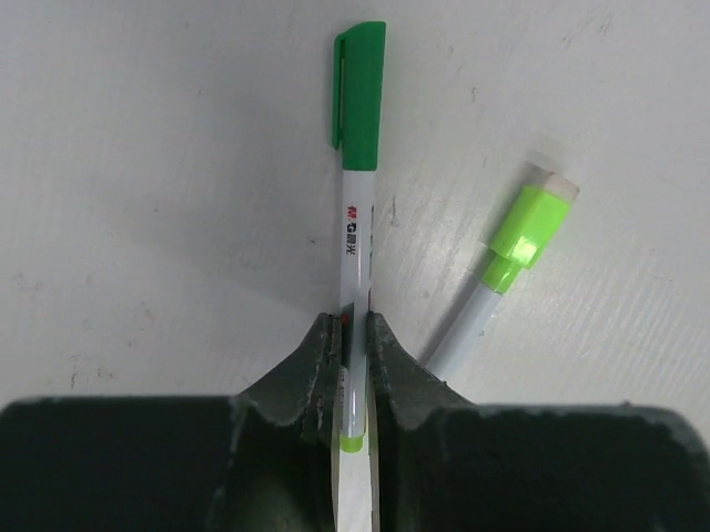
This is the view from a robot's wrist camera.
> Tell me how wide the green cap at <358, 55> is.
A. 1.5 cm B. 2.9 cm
A
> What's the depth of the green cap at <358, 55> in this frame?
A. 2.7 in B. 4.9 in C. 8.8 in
B
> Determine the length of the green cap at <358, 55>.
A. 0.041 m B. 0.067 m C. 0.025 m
A
